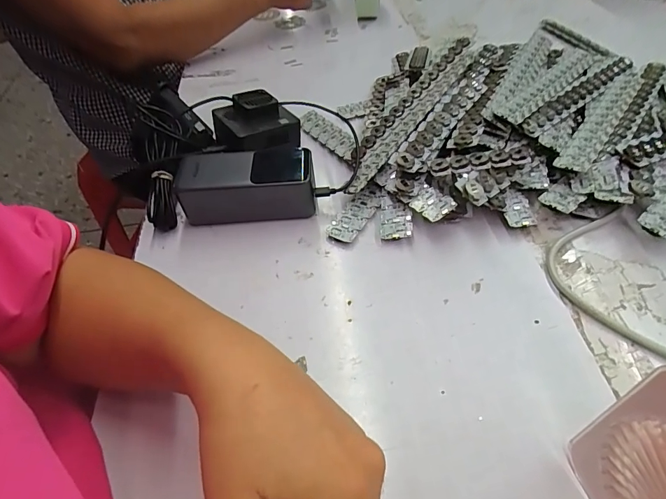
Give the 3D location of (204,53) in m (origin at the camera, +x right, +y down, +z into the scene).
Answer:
(-0.204, -0.312, 0.660)

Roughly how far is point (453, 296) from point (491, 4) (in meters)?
0.575

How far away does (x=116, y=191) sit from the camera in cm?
95.1

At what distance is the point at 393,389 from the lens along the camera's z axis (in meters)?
0.298

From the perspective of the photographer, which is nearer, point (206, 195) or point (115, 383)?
point (115, 383)

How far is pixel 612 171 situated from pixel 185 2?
0.604 meters

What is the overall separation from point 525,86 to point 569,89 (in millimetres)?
56

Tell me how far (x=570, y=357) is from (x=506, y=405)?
6.4 centimetres

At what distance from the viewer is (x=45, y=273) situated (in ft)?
0.824

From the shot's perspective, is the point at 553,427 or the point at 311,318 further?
the point at 311,318

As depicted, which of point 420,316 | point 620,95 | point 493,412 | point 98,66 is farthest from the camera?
point 98,66

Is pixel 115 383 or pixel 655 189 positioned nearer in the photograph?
pixel 115 383

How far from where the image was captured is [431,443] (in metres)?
0.272

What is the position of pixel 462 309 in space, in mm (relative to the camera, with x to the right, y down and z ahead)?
(105, 49, 336)

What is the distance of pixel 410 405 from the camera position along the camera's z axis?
0.952ft

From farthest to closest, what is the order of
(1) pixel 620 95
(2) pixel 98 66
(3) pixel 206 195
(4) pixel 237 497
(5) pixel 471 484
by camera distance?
(2) pixel 98 66 → (1) pixel 620 95 → (3) pixel 206 195 → (5) pixel 471 484 → (4) pixel 237 497

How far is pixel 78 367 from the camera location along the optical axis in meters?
0.282

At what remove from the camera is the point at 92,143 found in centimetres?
79.7

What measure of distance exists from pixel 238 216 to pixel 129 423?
0.201 m

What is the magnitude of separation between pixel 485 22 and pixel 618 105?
0.311 metres

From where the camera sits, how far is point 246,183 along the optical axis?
0.382 metres

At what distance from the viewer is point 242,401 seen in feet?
0.605

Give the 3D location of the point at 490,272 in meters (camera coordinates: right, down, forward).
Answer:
(0.134, 0.020, 0.353)
